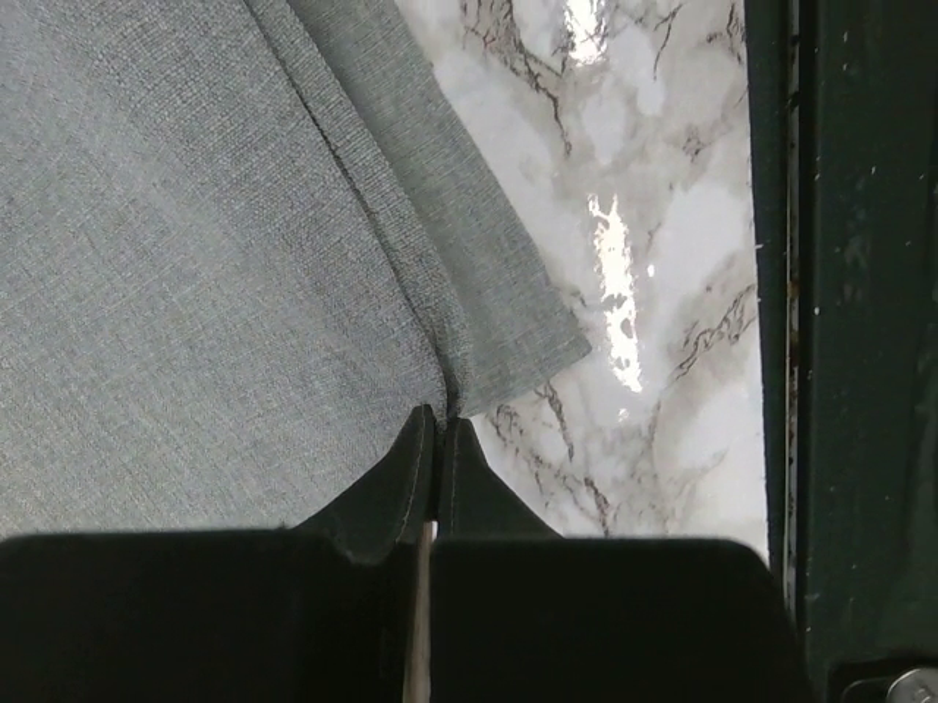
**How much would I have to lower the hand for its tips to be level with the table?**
I'd estimate 6.4 cm.

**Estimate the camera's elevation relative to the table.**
The camera is at 20.0 cm.

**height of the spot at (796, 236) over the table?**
Its height is 0.0 cm.

